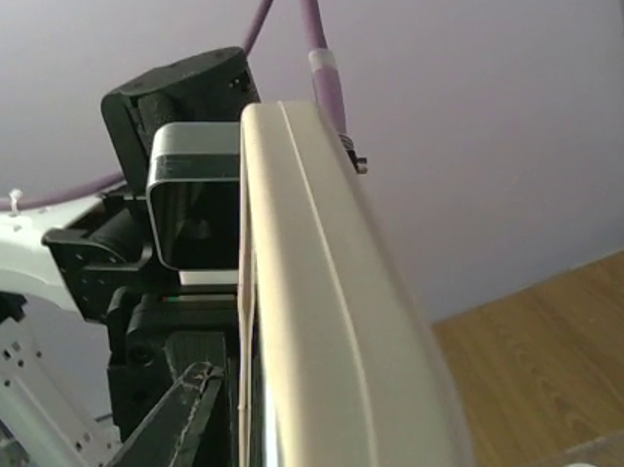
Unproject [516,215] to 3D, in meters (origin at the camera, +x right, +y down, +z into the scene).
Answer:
(0.292, -0.027, 0.858)

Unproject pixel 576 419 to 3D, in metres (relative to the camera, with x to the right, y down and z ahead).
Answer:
(0.272, 0.191, 0.631)

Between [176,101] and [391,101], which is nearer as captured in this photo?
[176,101]

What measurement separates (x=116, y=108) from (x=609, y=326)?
66.5 centimetres

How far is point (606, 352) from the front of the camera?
2.283ft

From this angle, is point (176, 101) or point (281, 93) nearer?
point (176, 101)

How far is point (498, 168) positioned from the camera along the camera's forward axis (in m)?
0.82

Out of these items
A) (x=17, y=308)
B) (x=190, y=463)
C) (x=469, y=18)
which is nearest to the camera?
(x=190, y=463)

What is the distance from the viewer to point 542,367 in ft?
2.32

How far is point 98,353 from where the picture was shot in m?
0.86

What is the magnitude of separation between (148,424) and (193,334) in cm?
12.8

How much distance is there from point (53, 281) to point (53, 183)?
0.45 meters

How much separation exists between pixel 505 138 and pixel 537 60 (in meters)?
0.11

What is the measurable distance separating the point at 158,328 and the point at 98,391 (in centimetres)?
76.7

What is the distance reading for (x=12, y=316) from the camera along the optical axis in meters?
0.48

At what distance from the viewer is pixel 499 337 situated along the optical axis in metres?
0.78

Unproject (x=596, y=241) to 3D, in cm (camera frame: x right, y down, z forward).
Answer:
(42.1, 1.0, 89.2)

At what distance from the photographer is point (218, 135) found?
0.566 feet

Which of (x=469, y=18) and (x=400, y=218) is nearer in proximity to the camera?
(x=469, y=18)

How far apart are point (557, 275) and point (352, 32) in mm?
442

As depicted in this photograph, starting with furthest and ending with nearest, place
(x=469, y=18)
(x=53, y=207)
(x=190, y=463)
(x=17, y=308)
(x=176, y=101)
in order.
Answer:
(x=469, y=18), (x=17, y=308), (x=53, y=207), (x=176, y=101), (x=190, y=463)

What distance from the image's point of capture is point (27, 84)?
68.7cm

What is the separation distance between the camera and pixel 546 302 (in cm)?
80.2
